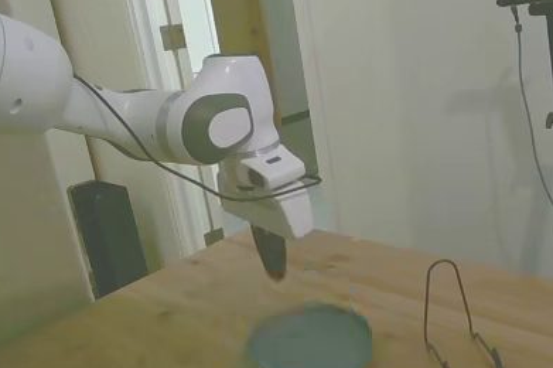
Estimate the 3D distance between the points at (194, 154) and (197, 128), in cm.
3.4
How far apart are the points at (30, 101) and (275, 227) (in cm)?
37.2
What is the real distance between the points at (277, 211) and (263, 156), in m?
0.078
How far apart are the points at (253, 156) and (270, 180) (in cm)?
5.1
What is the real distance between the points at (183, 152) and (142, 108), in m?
0.090
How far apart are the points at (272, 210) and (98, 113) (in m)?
0.254
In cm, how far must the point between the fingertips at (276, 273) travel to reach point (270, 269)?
1.9
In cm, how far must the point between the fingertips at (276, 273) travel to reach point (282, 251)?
4.5
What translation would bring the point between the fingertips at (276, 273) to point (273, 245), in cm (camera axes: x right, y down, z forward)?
0.1, -5.0, -3.8
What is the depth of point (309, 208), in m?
0.759
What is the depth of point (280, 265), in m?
0.852
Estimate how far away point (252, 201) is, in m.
0.807
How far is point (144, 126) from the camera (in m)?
0.690
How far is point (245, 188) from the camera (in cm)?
78.7
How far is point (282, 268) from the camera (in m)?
0.856
